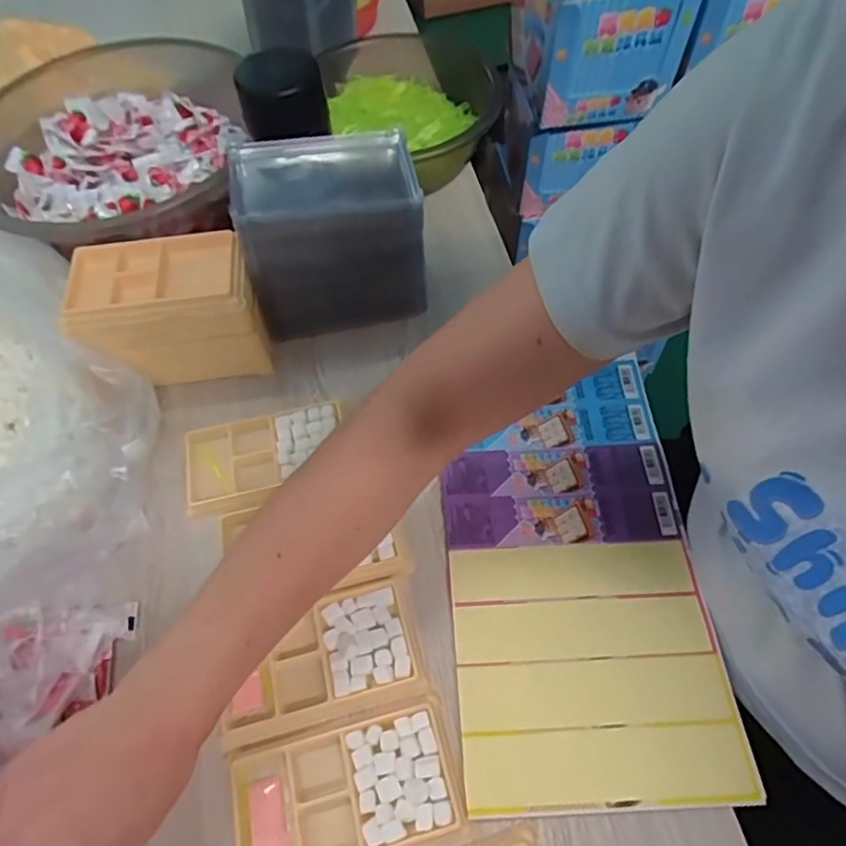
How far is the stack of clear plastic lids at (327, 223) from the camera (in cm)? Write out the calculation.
Edge pixels: (329, 135), (329, 332)
Physical size: about 16.5 cm
Size in pixels = 332 - 135 = 197 px
Focal length: about 610 px
Depth = focal length * physical size / size in pixels = 610 * 16.5 / 197 = 51.1 cm
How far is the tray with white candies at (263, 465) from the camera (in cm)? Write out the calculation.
Edge pixels: (185, 451), (341, 419)
Physical size: about 12.7 cm
Size in pixels = sqrt((341 - 185)^2 + (451 - 419)^2) = 159 px
Depth = focal length * physical size / size in pixels = 610 * 12.7 / 159 = 48.7 cm
